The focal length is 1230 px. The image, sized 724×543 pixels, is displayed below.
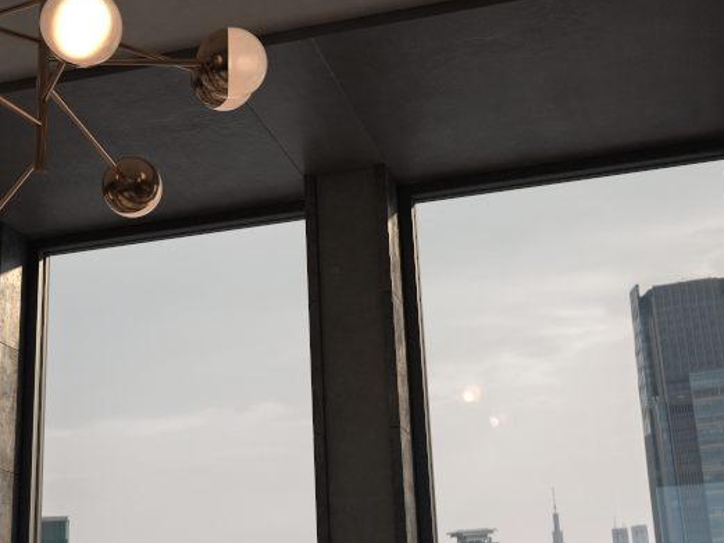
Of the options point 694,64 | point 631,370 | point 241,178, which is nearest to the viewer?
point 694,64

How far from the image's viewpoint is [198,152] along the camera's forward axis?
17.4ft

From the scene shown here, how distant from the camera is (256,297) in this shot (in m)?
5.80

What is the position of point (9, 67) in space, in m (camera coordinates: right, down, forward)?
(-1.34, -0.77, 4.63)

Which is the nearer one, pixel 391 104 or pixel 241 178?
pixel 391 104

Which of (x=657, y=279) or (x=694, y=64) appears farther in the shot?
(x=657, y=279)

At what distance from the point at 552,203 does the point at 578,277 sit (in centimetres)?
37

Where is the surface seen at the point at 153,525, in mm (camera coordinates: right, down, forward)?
(-954, 1164, 5573)

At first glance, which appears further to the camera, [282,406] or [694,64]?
[282,406]

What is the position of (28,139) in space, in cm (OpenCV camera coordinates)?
(-139, -55, 510)

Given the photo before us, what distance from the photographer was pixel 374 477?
201 inches

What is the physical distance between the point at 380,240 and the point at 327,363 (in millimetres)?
586

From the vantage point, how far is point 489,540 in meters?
5.18

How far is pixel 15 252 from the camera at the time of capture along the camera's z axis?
6.02m

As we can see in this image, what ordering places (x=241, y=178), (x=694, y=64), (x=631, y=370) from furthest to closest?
(x=241, y=178) > (x=631, y=370) > (x=694, y=64)

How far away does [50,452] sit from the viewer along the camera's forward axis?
19.1 ft

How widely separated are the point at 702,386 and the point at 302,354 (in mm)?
1772

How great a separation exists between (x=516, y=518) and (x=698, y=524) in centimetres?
74

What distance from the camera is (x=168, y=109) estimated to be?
4913 mm

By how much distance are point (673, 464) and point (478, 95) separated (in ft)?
5.64

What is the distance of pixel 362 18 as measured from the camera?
4.42 m

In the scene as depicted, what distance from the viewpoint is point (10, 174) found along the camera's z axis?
17.8ft

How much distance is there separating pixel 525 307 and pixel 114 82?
204 cm
